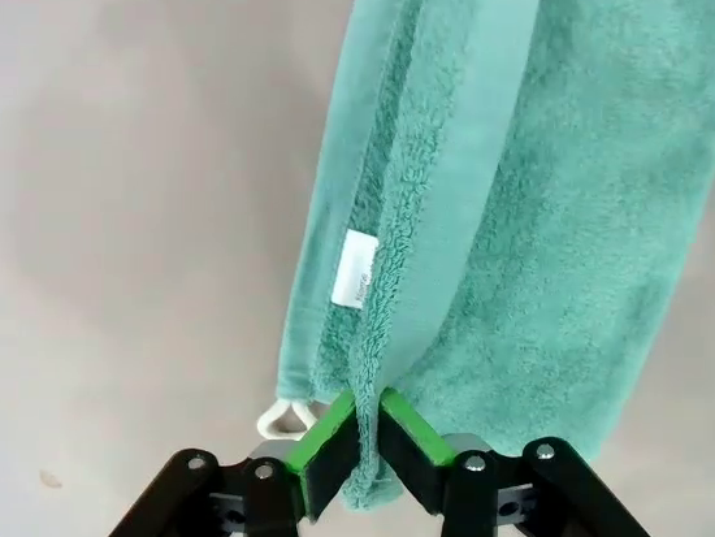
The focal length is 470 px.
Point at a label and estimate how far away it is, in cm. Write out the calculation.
Pixel: (356, 268)
Edges: (346, 305), (363, 233)
Size in the image = √((363 - 346)² + (305 - 233)²) = 74 px
Real size ≈ 3.0 cm
Depth = focal length × real size / size in the image = 470 × 3.0 / 74 = 19.1 cm
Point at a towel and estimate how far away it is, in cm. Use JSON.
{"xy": [541, 222], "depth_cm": 17.5}
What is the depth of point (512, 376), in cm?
19.9
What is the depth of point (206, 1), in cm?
16.1
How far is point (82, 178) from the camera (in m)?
0.188
